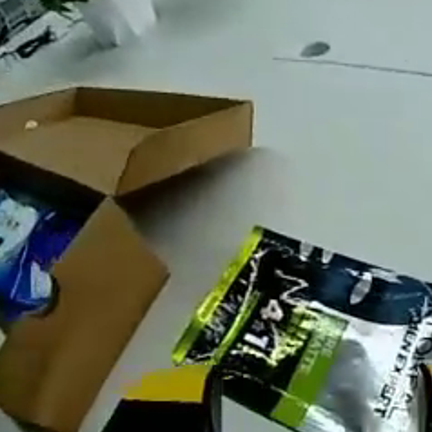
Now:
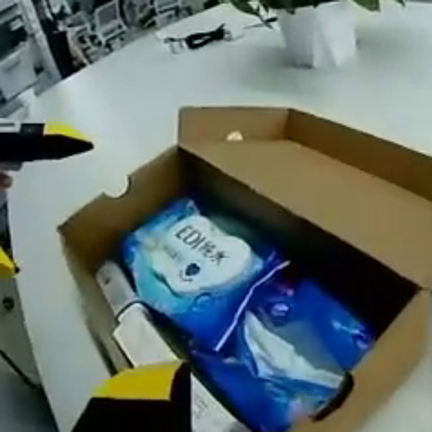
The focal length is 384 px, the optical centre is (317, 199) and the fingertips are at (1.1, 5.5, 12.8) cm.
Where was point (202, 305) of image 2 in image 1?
[4, 267]
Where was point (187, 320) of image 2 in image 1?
out of view
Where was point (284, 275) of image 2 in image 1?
[53, 224]
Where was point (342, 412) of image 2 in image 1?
[66, 310]
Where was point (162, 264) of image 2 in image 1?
out of view
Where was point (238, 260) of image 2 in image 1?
[27, 223]
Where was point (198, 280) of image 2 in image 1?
[2, 248]
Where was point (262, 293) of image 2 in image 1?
[40, 243]
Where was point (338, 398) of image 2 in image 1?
[54, 298]
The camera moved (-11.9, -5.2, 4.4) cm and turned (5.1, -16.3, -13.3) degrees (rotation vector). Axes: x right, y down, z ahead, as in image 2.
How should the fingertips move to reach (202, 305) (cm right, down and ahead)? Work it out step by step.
In image 1: (4, 267)
Lens distortion: too large to triangulate
Depth by eye ≈ 27.5 cm
Right of the camera ≈ -8.7 cm
Down from the camera ≈ 8.1 cm
From the fingertips = (right, down, depth) − fingertips = (-8.7, 8.1, 27.5) − (1.1, 5.5, 12.8) = (-9.8, 2.6, 14.7) cm
Would the fingertips close on that exact spot? no
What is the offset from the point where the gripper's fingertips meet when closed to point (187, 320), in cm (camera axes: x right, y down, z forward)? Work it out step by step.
In image 1: out of view, so can't triangulate
Depth by eye ≈ 26.8 cm
Right of the camera ≈ -9.8 cm
Down from the camera ≈ 9.2 cm
From the fingertips = (right, down, depth) − fingertips = (-9.8, 9.2, 26.8) − (1.1, 5.5, 12.8) = (-10.9, 3.7, 14.0) cm
Would the fingertips close on that exact spot? no
